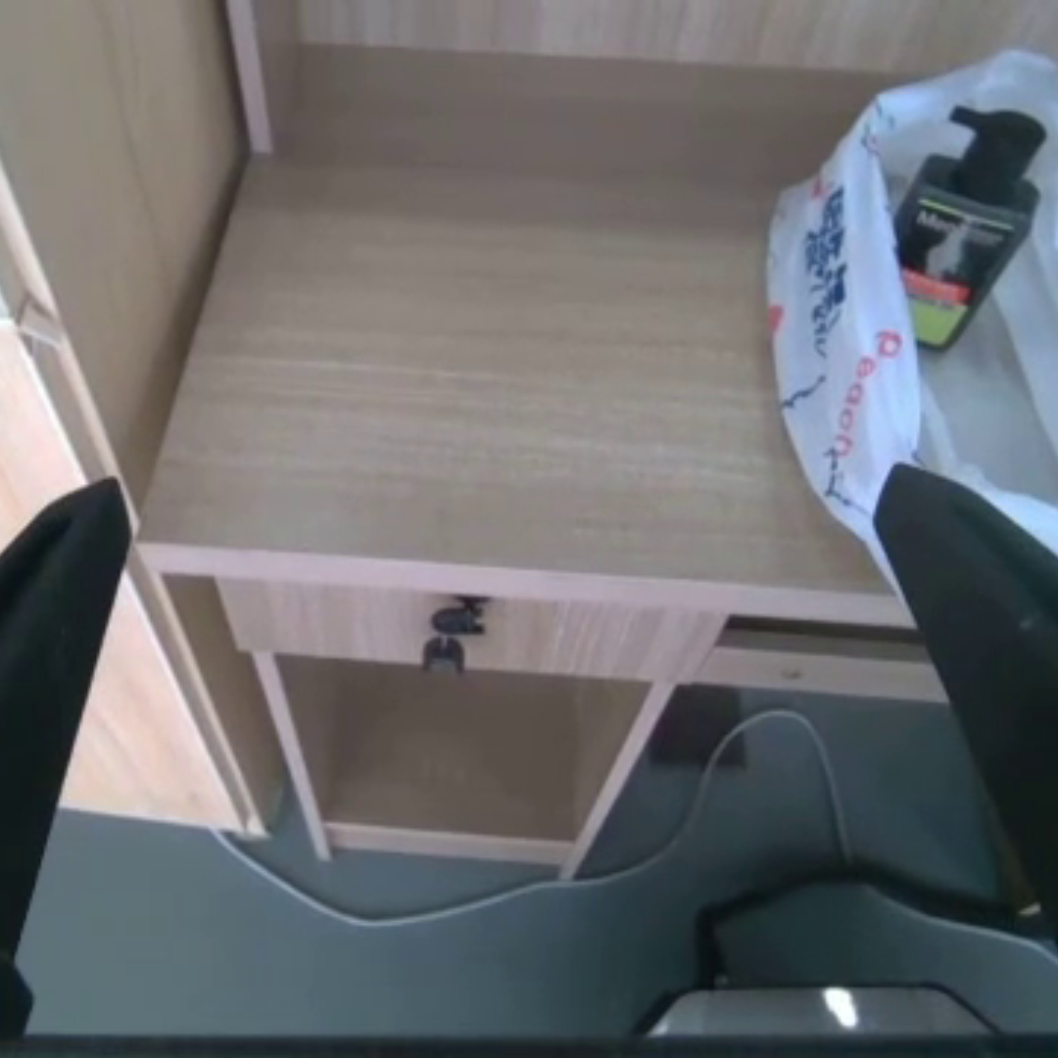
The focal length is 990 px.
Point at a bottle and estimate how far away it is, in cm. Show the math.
Pixel: (968, 210)
Opposite edges: (909, 194), (1011, 252)
Size in the image = sqrt((1011 - 909)**2 + (252 - 194)**2) = 117 px
Actual size ~ 6.1 cm
Depth = focal length * actual size / size in the image = 990 * 6.1 / 117 = 51.6 cm
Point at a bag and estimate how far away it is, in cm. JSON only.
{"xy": [1033, 412], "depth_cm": 52.6}
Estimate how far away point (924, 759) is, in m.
1.180
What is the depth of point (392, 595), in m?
0.535
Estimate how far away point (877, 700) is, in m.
1.222
